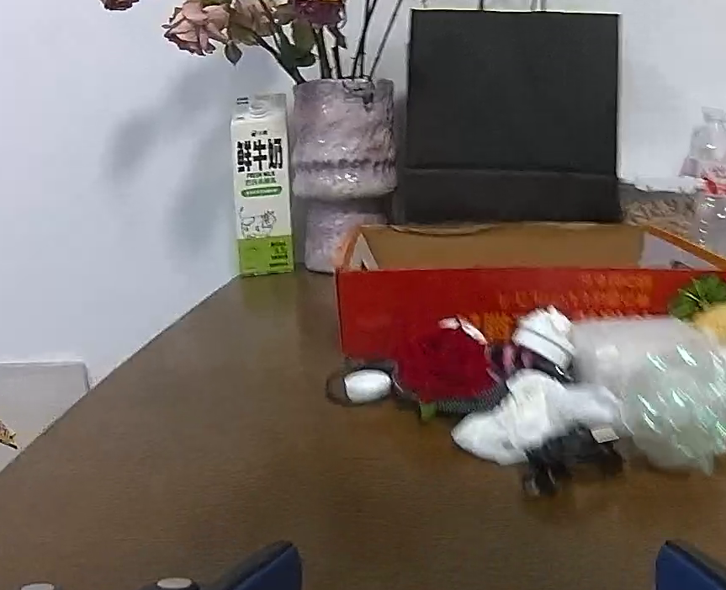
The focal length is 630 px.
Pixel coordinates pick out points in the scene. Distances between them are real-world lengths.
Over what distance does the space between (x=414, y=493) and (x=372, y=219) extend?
51.5cm

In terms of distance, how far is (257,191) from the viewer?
0.787 meters

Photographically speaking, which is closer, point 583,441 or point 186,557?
point 186,557

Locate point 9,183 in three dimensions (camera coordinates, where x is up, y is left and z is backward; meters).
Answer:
(0.212, 0.617, -0.956)

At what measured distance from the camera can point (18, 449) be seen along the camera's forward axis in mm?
1081

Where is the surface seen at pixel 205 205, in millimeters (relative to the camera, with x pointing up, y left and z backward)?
(135, 235, -910)

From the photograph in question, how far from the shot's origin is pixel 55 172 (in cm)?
93.8

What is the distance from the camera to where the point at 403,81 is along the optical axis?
804mm

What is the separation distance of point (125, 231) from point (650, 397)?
2.794 ft

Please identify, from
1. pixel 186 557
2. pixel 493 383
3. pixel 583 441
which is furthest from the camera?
pixel 493 383

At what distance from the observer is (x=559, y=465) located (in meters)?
0.287

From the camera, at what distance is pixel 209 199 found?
35.68 inches

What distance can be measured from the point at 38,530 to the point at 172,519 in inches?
3.13

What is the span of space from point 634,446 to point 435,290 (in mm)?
207

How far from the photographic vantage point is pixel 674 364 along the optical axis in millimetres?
288

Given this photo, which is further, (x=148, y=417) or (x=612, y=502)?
(x=148, y=417)

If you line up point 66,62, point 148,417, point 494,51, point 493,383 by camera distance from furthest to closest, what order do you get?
point 66,62
point 494,51
point 148,417
point 493,383

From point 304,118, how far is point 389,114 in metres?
0.103

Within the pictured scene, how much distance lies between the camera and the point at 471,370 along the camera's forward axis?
369 millimetres

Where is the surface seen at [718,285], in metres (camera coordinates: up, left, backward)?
(0.015, -0.279, -0.442)

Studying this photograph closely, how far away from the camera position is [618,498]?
0.891ft

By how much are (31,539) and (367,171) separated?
1.851ft

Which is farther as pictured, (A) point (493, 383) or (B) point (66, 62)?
(B) point (66, 62)
